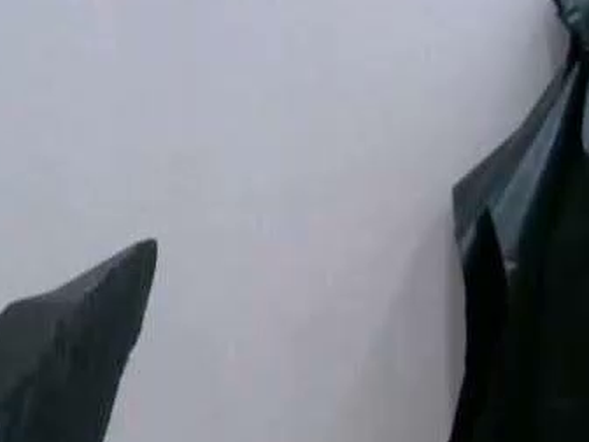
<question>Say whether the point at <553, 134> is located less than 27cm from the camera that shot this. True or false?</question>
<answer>False</answer>
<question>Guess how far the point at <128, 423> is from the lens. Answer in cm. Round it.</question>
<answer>53cm</answer>
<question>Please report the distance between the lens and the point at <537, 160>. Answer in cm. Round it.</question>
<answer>42cm</answer>
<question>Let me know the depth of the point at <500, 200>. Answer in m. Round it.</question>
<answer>0.41m</answer>
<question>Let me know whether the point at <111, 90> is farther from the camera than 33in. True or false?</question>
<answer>False</answer>
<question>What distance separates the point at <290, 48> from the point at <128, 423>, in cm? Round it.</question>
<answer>30cm</answer>
